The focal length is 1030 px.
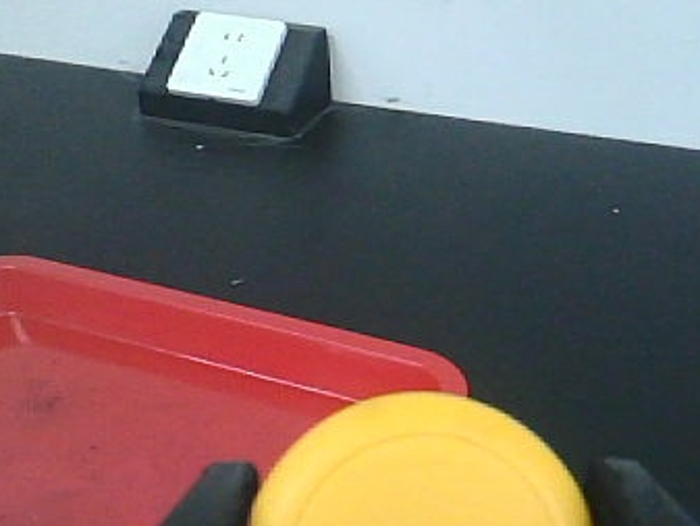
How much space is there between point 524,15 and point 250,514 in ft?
2.564

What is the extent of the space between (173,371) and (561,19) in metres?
0.442

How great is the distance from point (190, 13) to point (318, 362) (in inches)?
18.82

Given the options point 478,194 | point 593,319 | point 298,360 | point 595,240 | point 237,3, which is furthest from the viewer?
point 237,3

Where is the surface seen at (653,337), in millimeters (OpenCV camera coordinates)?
(184, 46, 615)

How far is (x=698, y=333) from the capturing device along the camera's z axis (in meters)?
0.616

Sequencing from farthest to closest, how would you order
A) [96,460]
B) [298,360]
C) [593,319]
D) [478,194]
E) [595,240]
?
[478,194], [595,240], [593,319], [298,360], [96,460]

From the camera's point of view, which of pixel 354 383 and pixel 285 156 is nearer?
pixel 354 383

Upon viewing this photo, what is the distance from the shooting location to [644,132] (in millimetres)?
849

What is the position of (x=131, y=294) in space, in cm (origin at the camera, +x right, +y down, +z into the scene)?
(-12.8, 1.9, 61.4)

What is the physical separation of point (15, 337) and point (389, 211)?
277mm

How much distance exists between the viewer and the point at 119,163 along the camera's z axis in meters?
0.846

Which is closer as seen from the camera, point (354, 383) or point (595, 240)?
point (354, 383)

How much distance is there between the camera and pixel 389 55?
0.904 meters

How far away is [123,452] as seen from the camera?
0.537 m

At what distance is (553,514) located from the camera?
0.336ft

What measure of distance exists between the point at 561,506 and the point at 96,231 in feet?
2.224

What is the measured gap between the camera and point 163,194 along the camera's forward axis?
79.7cm

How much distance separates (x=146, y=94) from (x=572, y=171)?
0.373 meters

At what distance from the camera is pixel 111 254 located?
720 mm

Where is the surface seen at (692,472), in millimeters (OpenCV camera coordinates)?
(174, 107, 512)

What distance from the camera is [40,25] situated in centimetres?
103.3

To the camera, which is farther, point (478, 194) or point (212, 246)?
point (478, 194)
